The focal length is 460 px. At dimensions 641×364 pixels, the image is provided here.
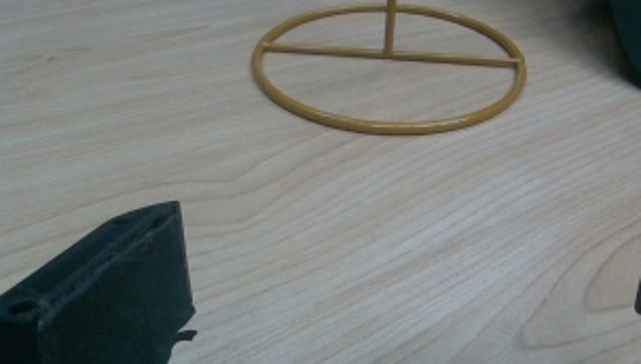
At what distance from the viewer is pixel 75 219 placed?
18.0 cm

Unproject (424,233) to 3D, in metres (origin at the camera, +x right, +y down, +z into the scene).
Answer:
(0.038, 0.019, 0.165)

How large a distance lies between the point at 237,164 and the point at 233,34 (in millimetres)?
136

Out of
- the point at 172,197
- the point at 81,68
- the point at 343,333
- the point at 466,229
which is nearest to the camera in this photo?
the point at 343,333

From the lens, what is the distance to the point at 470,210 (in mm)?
174

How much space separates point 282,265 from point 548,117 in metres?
0.16

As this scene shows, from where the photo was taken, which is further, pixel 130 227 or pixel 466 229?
pixel 466 229

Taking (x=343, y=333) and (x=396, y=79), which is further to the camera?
(x=396, y=79)

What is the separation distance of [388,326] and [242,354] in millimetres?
44

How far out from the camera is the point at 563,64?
0.27 metres

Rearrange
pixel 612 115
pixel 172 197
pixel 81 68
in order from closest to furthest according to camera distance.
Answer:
pixel 172 197, pixel 612 115, pixel 81 68

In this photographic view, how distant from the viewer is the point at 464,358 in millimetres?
127

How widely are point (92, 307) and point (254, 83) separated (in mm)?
203

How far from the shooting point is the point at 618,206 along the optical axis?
171 millimetres

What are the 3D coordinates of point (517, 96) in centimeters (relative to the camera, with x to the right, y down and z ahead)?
(10.4, -4.5, 23.5)

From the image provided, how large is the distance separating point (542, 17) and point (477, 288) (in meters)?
0.26

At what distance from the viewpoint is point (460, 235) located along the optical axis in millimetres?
164

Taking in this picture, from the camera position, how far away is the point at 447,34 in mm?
299

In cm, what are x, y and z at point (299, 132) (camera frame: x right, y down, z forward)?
(-0.9, -2.3, 21.9)

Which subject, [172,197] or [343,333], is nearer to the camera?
[343,333]

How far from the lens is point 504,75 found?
0.26m

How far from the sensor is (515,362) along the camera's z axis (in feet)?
0.41
